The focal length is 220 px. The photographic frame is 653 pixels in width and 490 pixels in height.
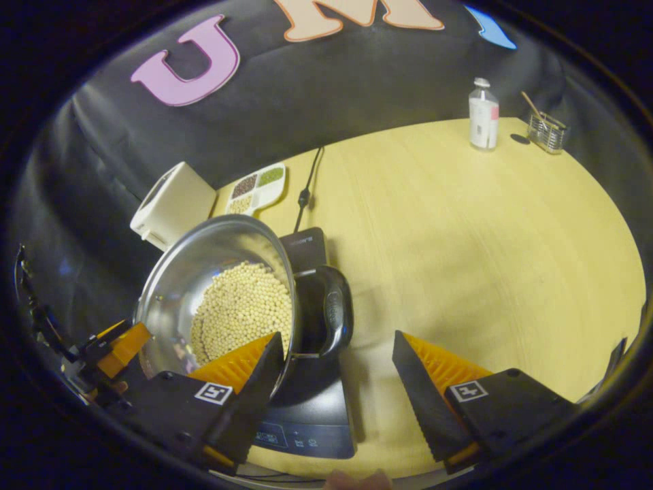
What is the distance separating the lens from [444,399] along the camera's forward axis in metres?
0.060

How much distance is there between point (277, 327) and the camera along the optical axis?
213 mm

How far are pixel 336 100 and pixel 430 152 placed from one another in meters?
0.252

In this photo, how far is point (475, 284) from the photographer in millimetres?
227

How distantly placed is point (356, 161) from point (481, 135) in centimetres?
28.5

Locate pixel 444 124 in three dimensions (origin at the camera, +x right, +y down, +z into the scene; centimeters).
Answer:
(30.7, -37.0, 43.5)

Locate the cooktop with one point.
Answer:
[310,422]

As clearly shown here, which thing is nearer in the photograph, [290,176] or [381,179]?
[381,179]

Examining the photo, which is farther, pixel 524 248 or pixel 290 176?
pixel 290 176

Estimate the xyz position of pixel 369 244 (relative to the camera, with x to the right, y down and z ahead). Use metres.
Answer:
(0.063, -0.001, 0.319)

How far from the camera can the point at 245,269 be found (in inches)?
10.58

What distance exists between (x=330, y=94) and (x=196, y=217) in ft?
1.440

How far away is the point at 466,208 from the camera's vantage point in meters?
0.290

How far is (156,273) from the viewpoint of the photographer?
24.6 cm

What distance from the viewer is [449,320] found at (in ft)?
0.716

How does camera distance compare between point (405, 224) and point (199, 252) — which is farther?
point (405, 224)

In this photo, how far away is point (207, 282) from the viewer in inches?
10.99

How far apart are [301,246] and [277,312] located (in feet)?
0.308
